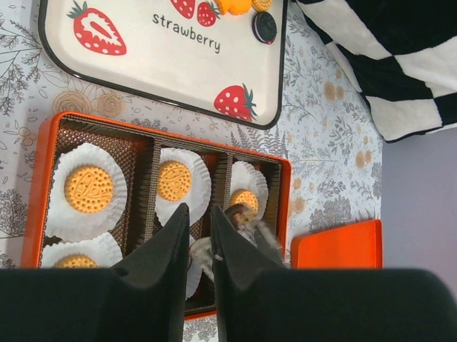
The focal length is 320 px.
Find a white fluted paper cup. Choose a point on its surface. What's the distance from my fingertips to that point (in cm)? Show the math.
Where the fingertips would meet: at (201, 208), depth ≈ 14.9 cm
White fluted paper cup: at (76, 226), depth ≈ 31.8 cm
Forward = object depth - fingertip depth = 31.8 - 14.9 = 16.9 cm
Right of the fingertips ≈ -12.8 cm
Down from the fingertips ≈ 3.9 cm
Straight-line distance = √(forward² + right² + down²) = √(16.9² + (-12.8)² + 3.9²) = 21.6 cm
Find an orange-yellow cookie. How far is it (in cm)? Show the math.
Location: (89, 187)
Edge pixels: (64, 189), (113, 189)
Size in the image = 113 - 64 = 49 px
Physical size ≈ 4.8 cm
Depth = focal length · physical size / size in the image = 320 · 4.8 / 49 = 31.3 cm
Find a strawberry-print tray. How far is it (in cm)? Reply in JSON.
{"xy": [145, 41], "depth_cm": 37.7}
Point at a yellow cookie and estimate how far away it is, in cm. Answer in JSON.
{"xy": [244, 196], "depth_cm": 45.6}
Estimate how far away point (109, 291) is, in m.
0.04
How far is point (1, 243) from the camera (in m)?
0.29
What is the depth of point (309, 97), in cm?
58.9
